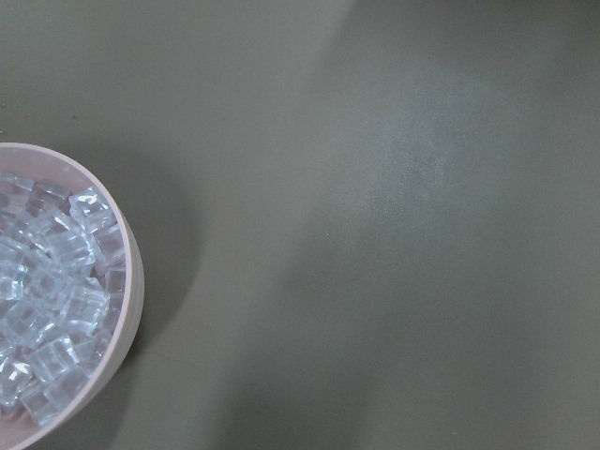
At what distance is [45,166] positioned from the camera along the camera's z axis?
0.31 m

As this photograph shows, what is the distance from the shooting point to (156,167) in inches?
15.37

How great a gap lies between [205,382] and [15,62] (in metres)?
0.37

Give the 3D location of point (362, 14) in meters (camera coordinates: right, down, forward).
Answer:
(0.060, -0.206, 0.427)

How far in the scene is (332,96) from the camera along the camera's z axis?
0.40 metres

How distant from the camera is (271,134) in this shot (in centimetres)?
39.4

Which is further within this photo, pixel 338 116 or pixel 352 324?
pixel 338 116

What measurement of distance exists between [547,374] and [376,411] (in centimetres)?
13.1

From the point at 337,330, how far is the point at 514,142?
0.736ft

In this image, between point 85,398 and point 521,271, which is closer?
point 85,398

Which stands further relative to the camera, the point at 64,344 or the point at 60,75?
the point at 60,75

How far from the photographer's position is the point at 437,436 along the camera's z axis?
315 mm

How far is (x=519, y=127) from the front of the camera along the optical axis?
38.3 cm

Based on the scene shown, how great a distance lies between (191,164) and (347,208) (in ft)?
0.47

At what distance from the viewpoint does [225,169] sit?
1.267 feet

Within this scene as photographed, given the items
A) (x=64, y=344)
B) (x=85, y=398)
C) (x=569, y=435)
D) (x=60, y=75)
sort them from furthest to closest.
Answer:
(x=60, y=75) → (x=569, y=435) → (x=64, y=344) → (x=85, y=398)

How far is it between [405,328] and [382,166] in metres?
0.14

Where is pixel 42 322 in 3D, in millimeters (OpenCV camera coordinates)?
(-177, 67, 295)

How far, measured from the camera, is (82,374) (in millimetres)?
277

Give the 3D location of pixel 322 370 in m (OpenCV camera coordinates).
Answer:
(0.017, 0.113, 0.333)

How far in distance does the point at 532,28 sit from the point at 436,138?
0.15 meters

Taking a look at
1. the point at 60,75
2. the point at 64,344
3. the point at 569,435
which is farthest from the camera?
the point at 60,75

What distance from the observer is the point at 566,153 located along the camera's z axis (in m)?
0.37
